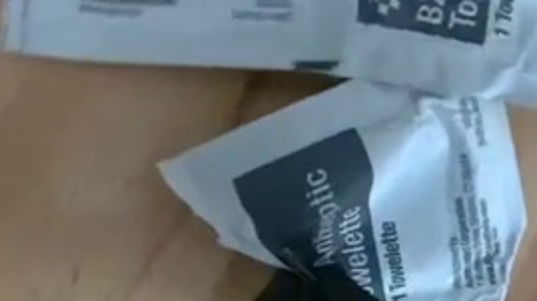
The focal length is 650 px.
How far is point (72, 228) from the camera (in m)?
0.09
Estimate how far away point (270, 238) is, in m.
0.09
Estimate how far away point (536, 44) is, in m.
0.08
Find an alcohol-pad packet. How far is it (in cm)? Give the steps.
Pixel: (366, 184)
Endpoints: (320, 266), (400, 88)
Size in pixels = sqrt((400 - 320)^2 + (266 - 88)^2) = 195 px
Real size: about 2.6 cm
Depth = focal length * real size / size in pixels = 650 * 2.6 / 195 = 8.7 cm
